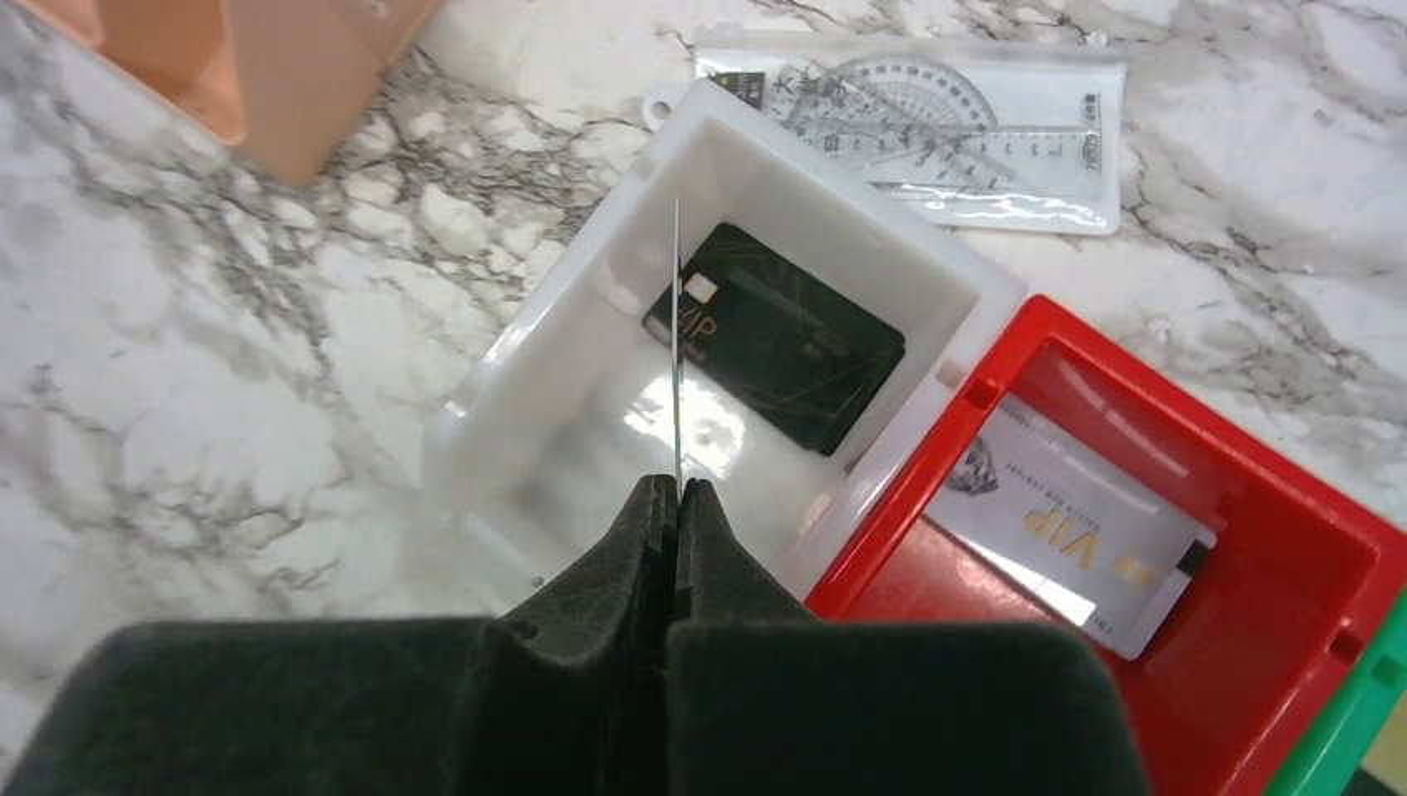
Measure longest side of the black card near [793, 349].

9.0 cm.

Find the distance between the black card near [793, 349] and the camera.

28.1 cm.

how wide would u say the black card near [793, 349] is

5.5 cm.

